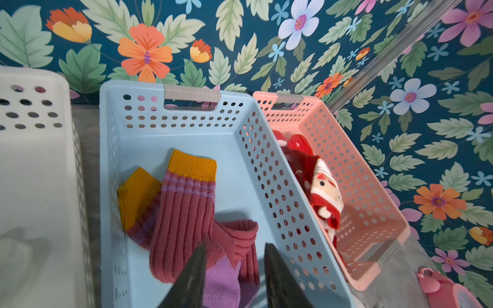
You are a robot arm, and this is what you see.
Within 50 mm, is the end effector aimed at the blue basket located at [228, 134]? Yes.
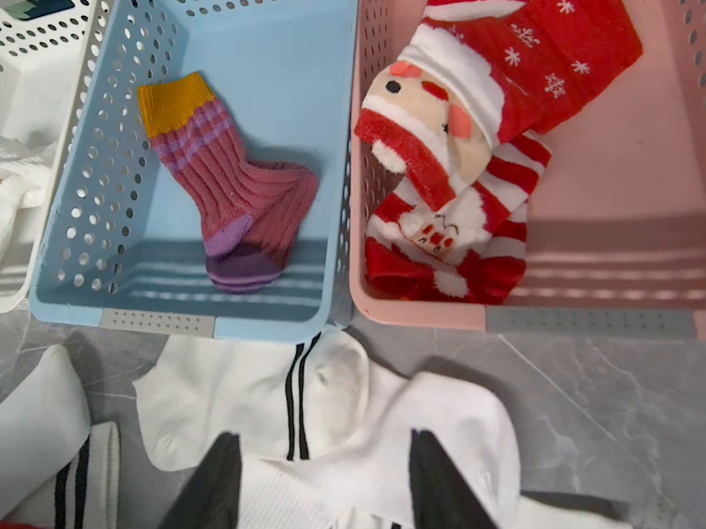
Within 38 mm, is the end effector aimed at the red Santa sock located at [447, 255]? No.
